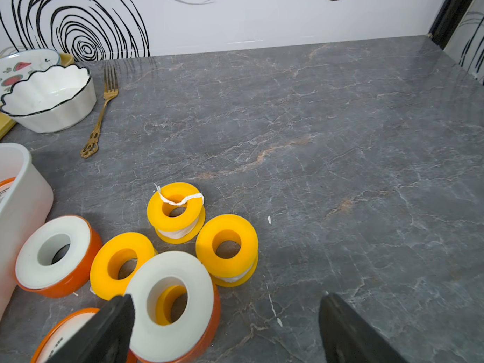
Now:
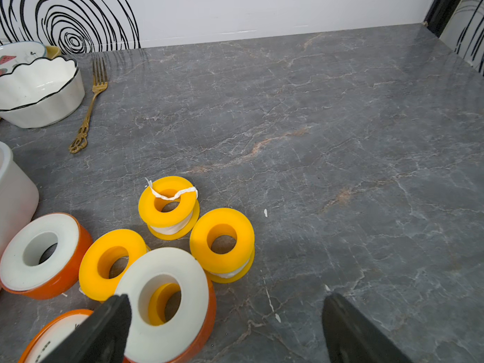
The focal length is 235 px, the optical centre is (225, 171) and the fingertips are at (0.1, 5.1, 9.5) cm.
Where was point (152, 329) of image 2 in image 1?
[159, 328]
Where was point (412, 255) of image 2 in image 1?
[412, 265]
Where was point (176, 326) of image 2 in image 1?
[182, 326]
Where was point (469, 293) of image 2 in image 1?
[468, 303]
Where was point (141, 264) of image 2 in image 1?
[149, 267]
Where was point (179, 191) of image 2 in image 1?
[186, 197]
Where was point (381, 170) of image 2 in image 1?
[383, 181]
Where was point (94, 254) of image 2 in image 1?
[105, 256]
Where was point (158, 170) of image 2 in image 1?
[166, 175]
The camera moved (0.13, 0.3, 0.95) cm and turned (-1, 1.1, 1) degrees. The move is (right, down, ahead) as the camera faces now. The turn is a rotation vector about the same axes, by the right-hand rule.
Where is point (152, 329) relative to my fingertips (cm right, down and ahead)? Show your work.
In image 1: (159, 328)
Lens distortion: small
Without the rotation = (159, 328) rotated by (1, -1.1, -1) degrees = (158, 324)
Parallax in x = 158 - 152 = 6 px, too small to triangulate
Estimated depth ≈ 15.1 cm
Right of the camera ≈ -4.7 cm
Down from the camera ≈ 9.5 cm
Offset = (right, down, depth) - fingertips = (-4.7, 9.5, 15.1) - (0.1, 5.1, 9.5) = (-4.8, 4.4, 5.6) cm
Would the fingertips close on that exact spot? no
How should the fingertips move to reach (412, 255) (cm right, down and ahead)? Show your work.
In image 1: (412, 265)
Lens distortion: small
Without the rotation = (412, 265) rotated by (1, -1.1, -1) degrees = (405, 256)
Parallax in x = 405 - 412 = -7 px, too small to triangulate
Estimated depth ≈ 20.9 cm
Right of the camera ≈ 16.7 cm
Down from the camera ≈ 7.0 cm
Offset = (right, down, depth) - fingertips = (16.7, 7.0, 20.9) - (0.1, 5.1, 9.5) = (16.6, 1.9, 11.4) cm
Would the fingertips close on that exact spot? no
